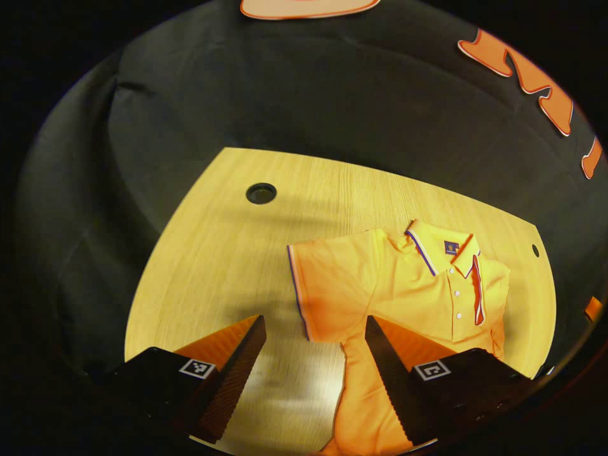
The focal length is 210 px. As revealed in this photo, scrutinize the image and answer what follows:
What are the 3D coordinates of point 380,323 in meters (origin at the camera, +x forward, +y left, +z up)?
(0.122, -0.054, -0.078)

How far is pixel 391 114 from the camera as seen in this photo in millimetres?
296

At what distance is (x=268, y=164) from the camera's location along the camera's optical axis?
39.4cm

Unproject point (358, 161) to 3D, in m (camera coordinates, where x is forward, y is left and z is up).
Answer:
(0.419, -0.121, 0.169)

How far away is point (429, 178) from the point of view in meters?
0.41

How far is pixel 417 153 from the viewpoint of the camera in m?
0.36

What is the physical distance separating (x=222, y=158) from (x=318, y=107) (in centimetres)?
23.7

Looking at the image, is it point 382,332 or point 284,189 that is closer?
point 382,332

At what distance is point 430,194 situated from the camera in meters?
0.40

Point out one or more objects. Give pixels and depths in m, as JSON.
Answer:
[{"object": "shirt", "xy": [397, 285], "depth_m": 0.261}, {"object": "collar", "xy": [443, 244], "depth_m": 0.314}, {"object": "table", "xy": [213, 253], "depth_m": 0.272}]

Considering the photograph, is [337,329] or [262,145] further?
[262,145]

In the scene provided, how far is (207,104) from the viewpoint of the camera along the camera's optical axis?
0.30m

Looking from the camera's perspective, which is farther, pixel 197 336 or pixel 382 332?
pixel 197 336

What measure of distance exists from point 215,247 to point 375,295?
0.24 metres

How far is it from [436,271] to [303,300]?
8.73 inches

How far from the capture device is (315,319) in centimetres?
22.7

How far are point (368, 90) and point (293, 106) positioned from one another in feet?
0.46

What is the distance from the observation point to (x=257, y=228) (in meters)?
0.30
